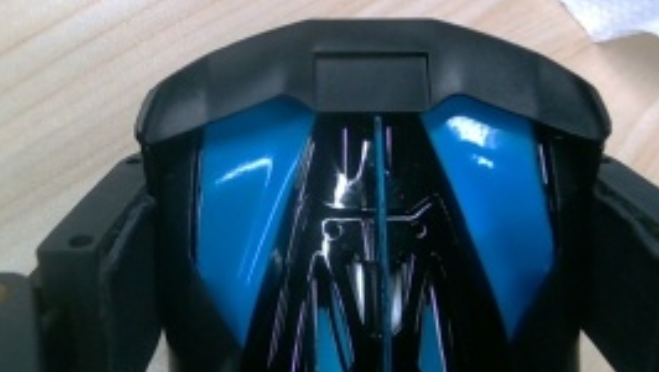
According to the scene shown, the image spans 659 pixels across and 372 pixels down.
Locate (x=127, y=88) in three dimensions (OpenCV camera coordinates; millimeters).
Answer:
(-58, -28, 150)

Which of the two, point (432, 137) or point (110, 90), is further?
point (110, 90)

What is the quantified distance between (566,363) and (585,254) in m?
0.016

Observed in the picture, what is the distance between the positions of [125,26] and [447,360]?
13.2cm

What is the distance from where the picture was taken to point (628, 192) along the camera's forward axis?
0.078 meters

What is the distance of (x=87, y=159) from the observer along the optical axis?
0.459 ft

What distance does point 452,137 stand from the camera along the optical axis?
0.075 m

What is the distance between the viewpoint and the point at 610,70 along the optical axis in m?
0.183

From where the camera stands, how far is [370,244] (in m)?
0.078

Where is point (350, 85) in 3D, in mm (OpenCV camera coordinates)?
(3, -14, 73)

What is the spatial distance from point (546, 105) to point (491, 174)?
0.013 m

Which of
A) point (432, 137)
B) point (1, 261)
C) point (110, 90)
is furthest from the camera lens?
point (110, 90)

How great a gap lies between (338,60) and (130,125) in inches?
3.62

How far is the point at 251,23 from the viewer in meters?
0.165

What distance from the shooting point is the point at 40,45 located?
15.0 centimetres

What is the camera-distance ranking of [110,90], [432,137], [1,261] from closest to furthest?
[432,137] → [1,261] → [110,90]

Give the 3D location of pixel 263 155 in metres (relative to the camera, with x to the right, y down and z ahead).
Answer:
(-0.009, -0.004, 0.075)

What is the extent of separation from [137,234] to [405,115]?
4.1cm

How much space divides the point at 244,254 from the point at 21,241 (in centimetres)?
8.2

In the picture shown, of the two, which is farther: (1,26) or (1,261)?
(1,26)

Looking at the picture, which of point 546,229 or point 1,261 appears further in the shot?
point 1,261

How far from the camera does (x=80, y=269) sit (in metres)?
0.066

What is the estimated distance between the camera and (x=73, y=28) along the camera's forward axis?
154 mm
